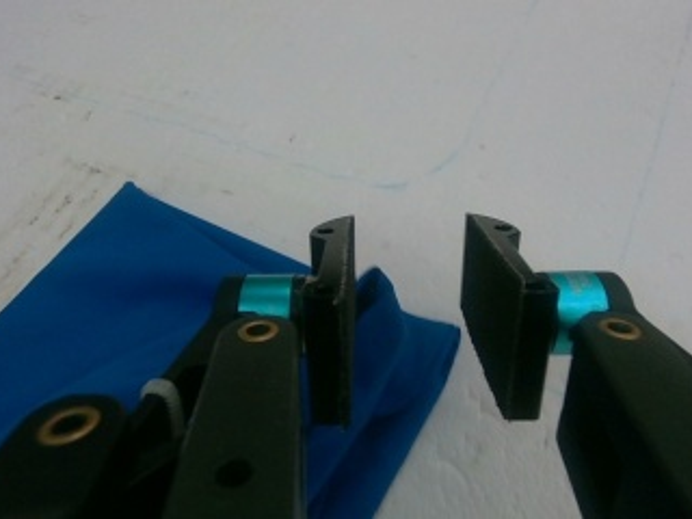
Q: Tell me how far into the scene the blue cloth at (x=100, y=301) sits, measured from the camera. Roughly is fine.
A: ~7 inches
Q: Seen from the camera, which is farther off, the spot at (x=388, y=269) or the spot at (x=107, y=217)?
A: the spot at (x=107, y=217)
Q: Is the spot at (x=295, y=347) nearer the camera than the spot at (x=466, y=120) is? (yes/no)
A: yes
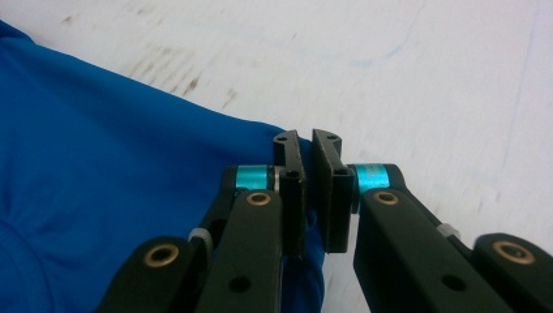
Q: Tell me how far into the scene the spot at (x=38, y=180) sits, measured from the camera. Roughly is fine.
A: ~7 inches
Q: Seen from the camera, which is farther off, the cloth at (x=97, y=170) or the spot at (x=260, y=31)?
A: the spot at (x=260, y=31)
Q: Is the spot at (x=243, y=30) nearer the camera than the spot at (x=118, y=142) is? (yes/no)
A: no
